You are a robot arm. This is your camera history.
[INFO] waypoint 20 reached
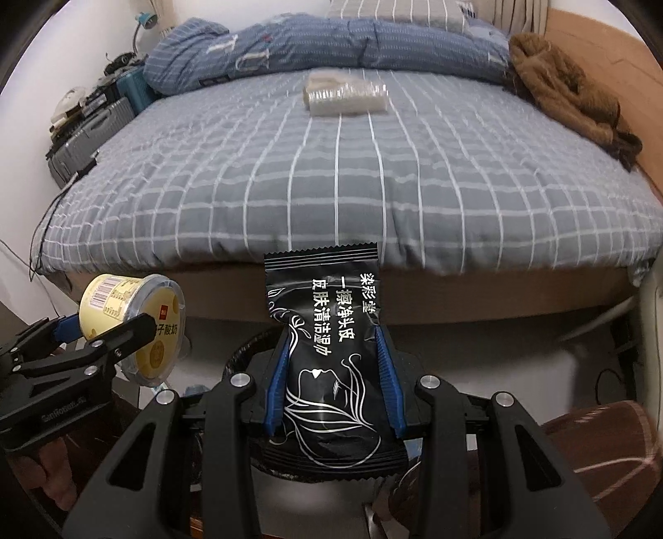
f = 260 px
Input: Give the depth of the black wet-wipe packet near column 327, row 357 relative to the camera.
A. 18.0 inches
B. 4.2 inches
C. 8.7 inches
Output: B. 4.2 inches
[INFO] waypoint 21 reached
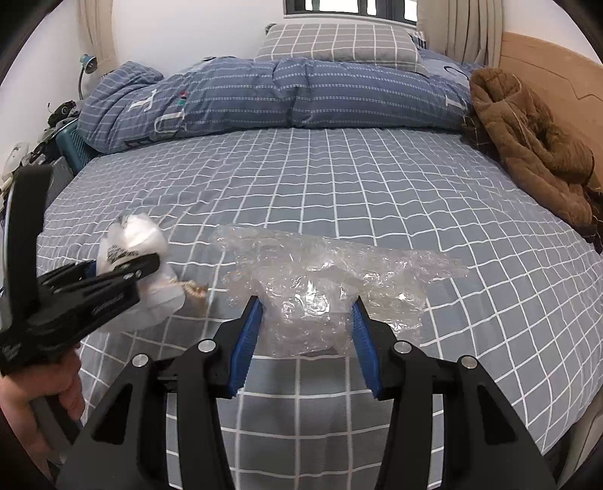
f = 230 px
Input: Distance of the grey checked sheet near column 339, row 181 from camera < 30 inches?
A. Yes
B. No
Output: A. Yes
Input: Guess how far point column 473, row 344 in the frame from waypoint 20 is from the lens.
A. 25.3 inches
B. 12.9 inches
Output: A. 25.3 inches
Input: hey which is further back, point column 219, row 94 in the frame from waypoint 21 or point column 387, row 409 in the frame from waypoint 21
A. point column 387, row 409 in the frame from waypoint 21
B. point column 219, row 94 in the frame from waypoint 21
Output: B. point column 219, row 94 in the frame from waypoint 21
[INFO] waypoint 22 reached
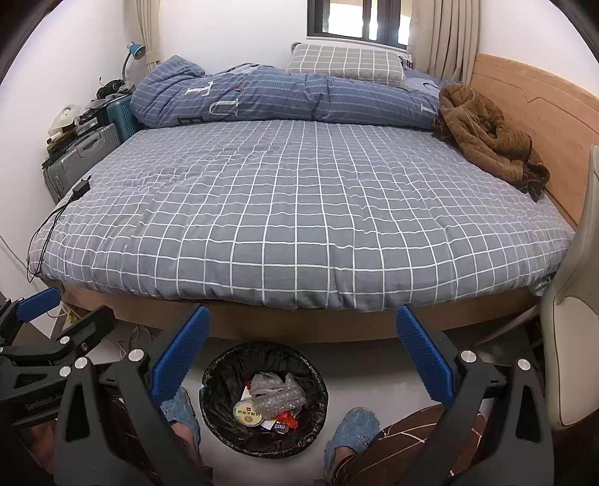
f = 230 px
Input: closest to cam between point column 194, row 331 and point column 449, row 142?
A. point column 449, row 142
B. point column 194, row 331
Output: B. point column 194, row 331
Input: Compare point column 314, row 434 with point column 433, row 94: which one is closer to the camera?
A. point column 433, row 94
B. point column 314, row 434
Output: B. point column 314, row 434
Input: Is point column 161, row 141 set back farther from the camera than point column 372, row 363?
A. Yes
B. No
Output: A. Yes
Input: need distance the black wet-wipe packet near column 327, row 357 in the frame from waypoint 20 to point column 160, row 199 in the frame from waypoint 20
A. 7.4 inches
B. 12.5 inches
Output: B. 12.5 inches
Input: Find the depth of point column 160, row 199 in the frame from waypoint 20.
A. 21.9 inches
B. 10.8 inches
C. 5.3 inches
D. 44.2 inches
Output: B. 10.8 inches
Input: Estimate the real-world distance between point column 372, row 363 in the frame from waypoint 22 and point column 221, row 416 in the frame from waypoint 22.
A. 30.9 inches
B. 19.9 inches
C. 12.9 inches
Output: B. 19.9 inches
